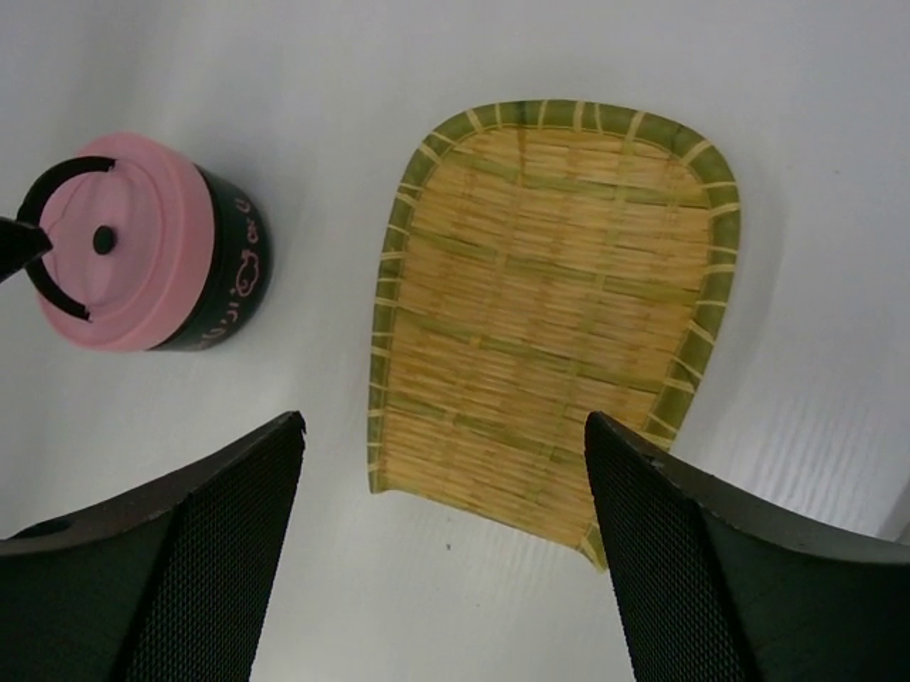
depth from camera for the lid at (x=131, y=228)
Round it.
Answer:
Looking through the camera, the lid at (x=131, y=228) is about 30 centimetres away.
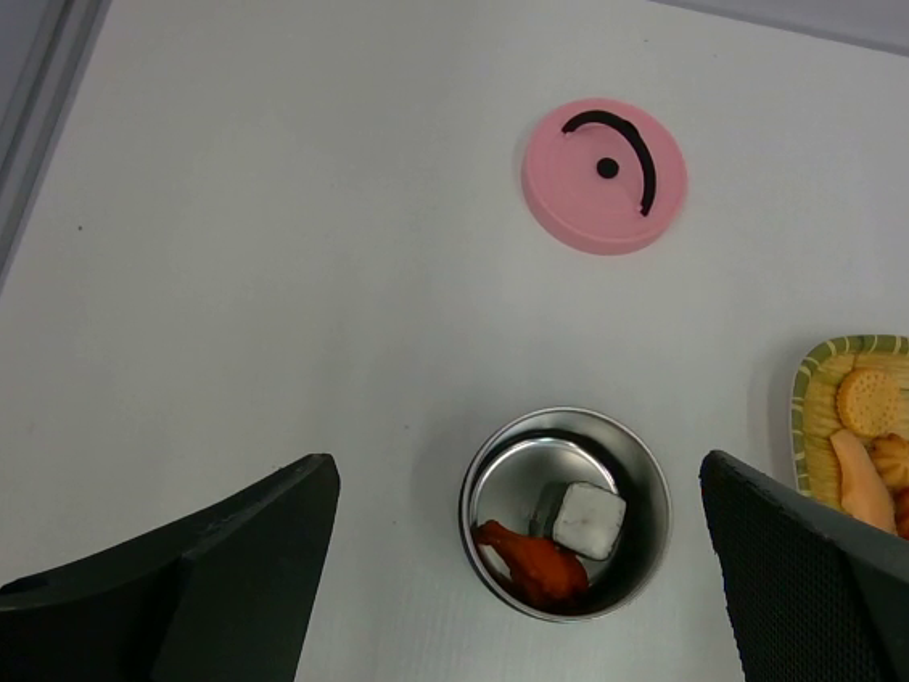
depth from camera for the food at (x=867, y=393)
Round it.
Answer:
Looking through the camera, the food at (x=867, y=393) is about 43 centimetres away.
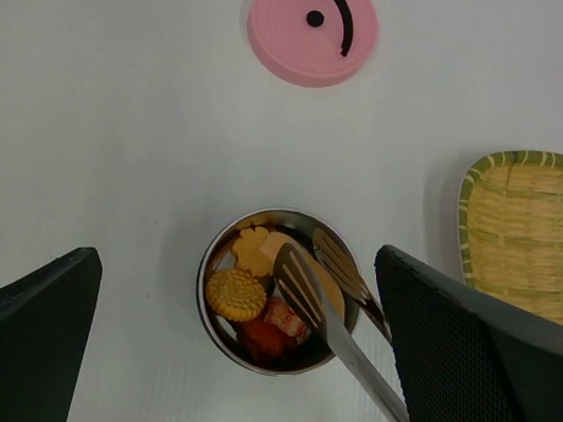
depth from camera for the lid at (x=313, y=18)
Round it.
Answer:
Looking through the camera, the lid at (x=313, y=18) is about 44 centimetres away.
